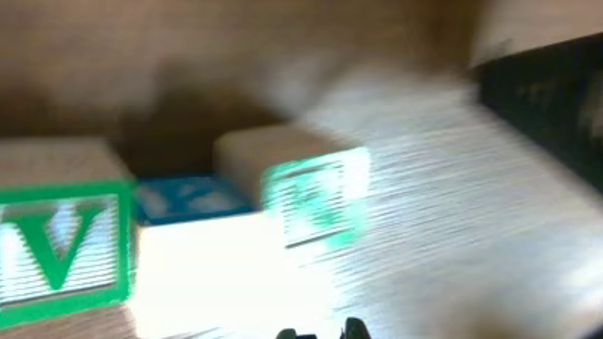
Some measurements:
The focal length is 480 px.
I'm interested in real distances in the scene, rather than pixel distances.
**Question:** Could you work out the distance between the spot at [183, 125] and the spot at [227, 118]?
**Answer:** Measured in 3D, the distance from the spot at [183, 125] to the spot at [227, 118] is 14 mm.

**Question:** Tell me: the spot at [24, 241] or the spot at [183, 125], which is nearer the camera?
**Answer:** Comparing the spot at [24, 241] and the spot at [183, 125], the smaller distance from the camera belongs to the spot at [24, 241].

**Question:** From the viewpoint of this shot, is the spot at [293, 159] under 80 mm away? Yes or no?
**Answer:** no

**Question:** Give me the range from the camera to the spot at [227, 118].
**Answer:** Along the camera's viewing axis, the spot at [227, 118] is 144 mm out.

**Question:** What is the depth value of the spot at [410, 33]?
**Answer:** Measured from the camera, the spot at [410, 33] is 172 mm away.

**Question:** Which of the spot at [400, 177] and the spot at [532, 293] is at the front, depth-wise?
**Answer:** Of the spot at [532, 293] and the spot at [400, 177], the one nearer the lens is the spot at [400, 177].

